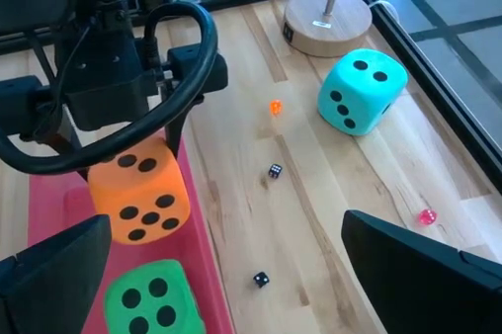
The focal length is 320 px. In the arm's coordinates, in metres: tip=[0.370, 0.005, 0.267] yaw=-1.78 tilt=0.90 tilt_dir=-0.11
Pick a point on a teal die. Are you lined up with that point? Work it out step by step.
Teal die: pixel (361, 91)
Spot straight below the gripper: (243, 323)
Offset right in the picture ~ 0.157 m
Offset up in the picture ~ 0.247 m
Picture right, in the arm's axes = (cos(yaw), sin(yaw)) = (cos(-1.78), sin(-1.78)) = (-0.208, -0.978)
Picture up, in the arm's axes = (-sin(yaw), cos(yaw)) = (0.978, -0.208)
Move = offset right * picture right + offset up * picture up = 0.157 * (-0.208, -0.978) + 0.247 * (0.978, -0.208) = (0.209, -0.205) m
New position = tip + move = (0.370, 0.005) + (0.209, -0.205) = (0.579, -0.200) m
Distance to move = sqrt(0.209**2 + (-0.205)**2) = 0.293 m
Lined up (within 0.02 m)? 0.293 >= 0.02, so no
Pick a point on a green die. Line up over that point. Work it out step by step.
Green die: pixel (153, 313)
Spot straight below the gripper: (243, 323)
Offset right in the picture ~ -0.078 m
Offset up in the picture ~ 0.000 m
Picture right, in the arm's axes = (cos(yaw), sin(yaw)) = (cos(-1.78), sin(-1.78)) = (-0.208, -0.978)
Picture up, in the arm's axes = (-sin(yaw), cos(yaw)) = (0.978, -0.208)
Move = offset right * picture right + offset up * picture up = -0.078 * (-0.208, -0.978) + 0.000 * (0.978, -0.208) = (0.016, 0.076) m
New position = tip + move = (0.370, 0.005) + (0.016, 0.076) = (0.386, 0.081) m
Distance to move = sqrt(0.016**2 + 0.076**2) = 0.078 m
Lined up already (within 0.02 m)? 0.078 >= 0.02, so no
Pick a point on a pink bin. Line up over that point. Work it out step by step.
Pink bin: pixel (52, 211)
Spot straight below the gripper: (243, 323)
Offset right in the picture ~ -0.237 m
Offset up in the picture ~ 0.132 m
Picture right, in the arm's axes = (cos(yaw), sin(yaw)) = (cos(-1.78), sin(-1.78)) = (-0.208, -0.978)
Picture up, in the arm's axes = (-sin(yaw), cos(yaw)) = (0.978, -0.208)
Move = offset right * picture right + offset up * picture up = -0.237 * (-0.208, -0.978) + 0.132 * (0.978, -0.208) = (0.178, 0.204) m
New position = tip + move = (0.370, 0.005) + (0.178, 0.204) = (0.548, 0.209) m
Distance to move = sqrt(0.178**2 + 0.204**2) = 0.271 m
Lined up already (within 0.02 m)? 0.271 >= 0.02, so no
